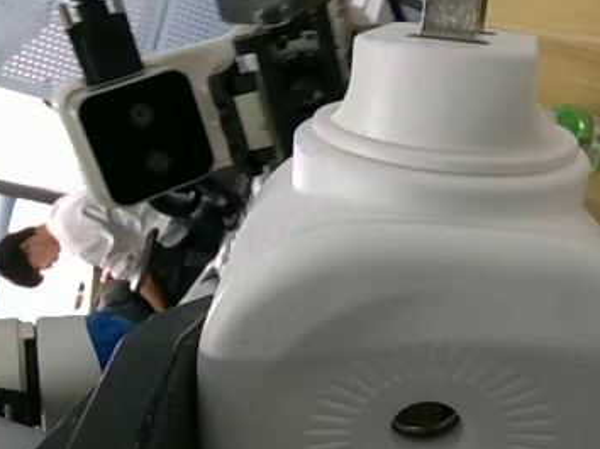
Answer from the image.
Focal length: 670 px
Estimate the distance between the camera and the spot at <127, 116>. Approximately 9.0 inches
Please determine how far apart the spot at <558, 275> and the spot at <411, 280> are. Approximately 0.6 inches
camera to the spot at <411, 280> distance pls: Approximately 2.8 inches
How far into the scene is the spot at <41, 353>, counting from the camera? Approximately 13.5 inches
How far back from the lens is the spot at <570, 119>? Approximately 15.7 inches
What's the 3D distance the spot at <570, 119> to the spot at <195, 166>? Approximately 10.4 inches
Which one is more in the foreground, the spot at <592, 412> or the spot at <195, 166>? The spot at <592, 412>
